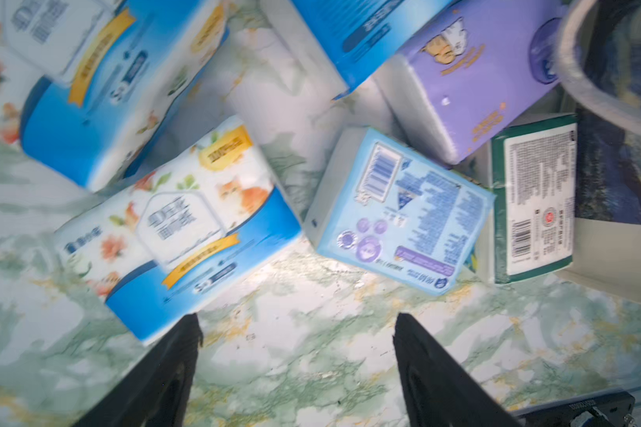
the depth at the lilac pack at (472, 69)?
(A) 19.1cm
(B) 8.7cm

(A) 19.1cm

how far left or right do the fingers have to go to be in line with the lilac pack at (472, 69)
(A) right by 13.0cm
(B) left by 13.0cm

(A) right by 13.0cm

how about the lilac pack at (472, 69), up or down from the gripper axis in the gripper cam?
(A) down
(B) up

(B) up

